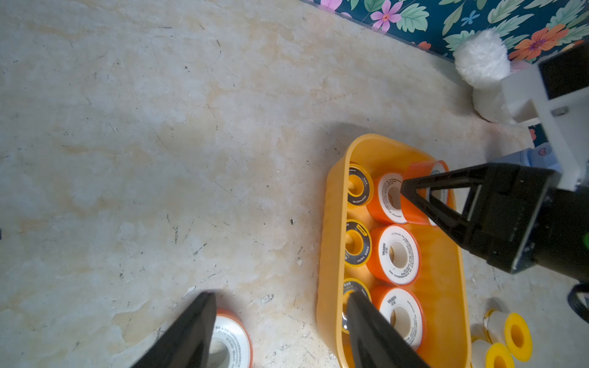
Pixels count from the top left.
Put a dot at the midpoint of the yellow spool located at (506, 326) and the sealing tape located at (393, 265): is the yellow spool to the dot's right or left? right
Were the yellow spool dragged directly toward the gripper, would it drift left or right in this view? left
